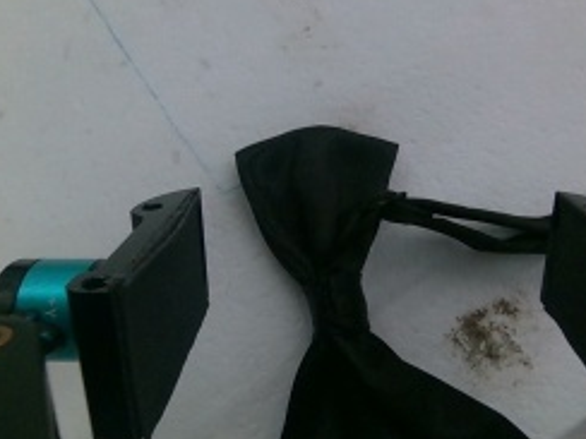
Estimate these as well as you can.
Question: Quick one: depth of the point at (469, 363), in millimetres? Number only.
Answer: 145

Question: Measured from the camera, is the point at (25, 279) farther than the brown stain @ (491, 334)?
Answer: no

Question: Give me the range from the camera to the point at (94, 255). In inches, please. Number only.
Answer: 6.3

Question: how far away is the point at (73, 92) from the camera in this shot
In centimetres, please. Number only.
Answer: 17.5

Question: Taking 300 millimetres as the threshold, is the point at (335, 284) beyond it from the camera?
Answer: no

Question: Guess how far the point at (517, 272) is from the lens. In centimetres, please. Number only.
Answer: 15.0

